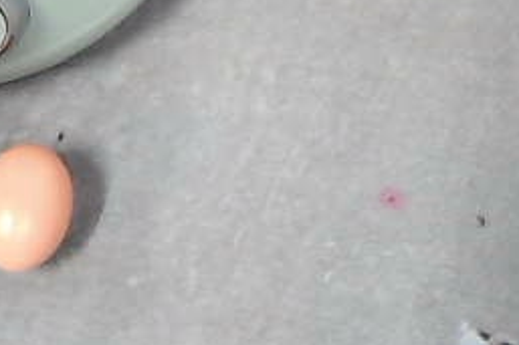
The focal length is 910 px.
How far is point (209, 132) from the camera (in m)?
0.421
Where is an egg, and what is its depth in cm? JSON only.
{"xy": [23, 208], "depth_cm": 38.5}
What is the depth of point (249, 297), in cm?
38.3
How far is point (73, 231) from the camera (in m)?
0.414
